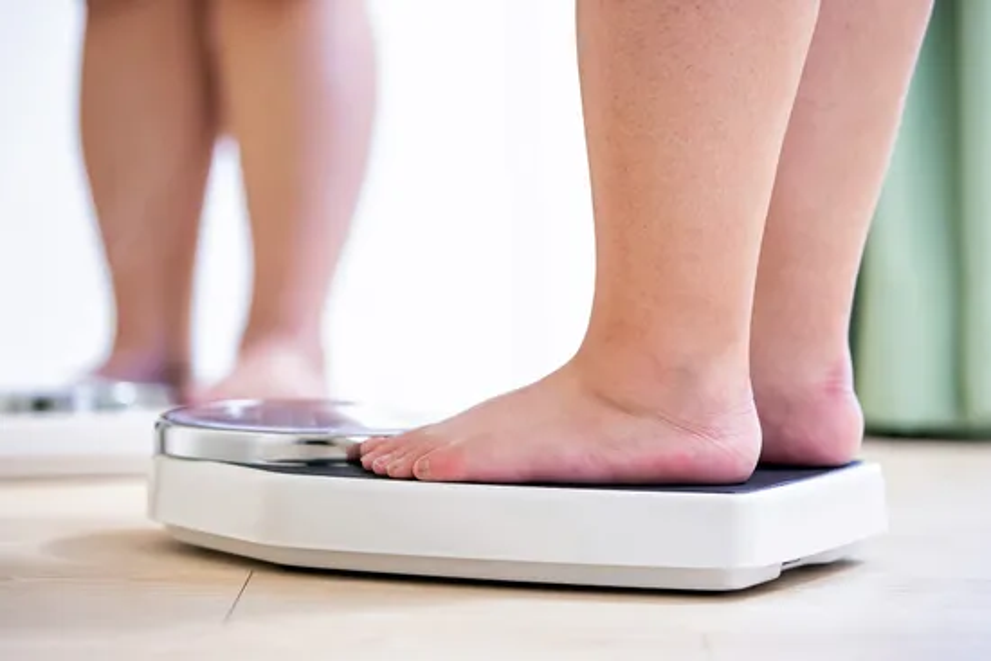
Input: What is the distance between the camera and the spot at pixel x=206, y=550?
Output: approx. 1.45m
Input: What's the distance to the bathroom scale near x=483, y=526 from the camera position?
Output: approx. 1.28m
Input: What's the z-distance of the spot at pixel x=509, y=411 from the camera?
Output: approx. 1.34m
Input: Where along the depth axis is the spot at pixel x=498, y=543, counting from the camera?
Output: approx. 1.27m
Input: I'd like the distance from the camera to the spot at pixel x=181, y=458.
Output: approx. 1.44m
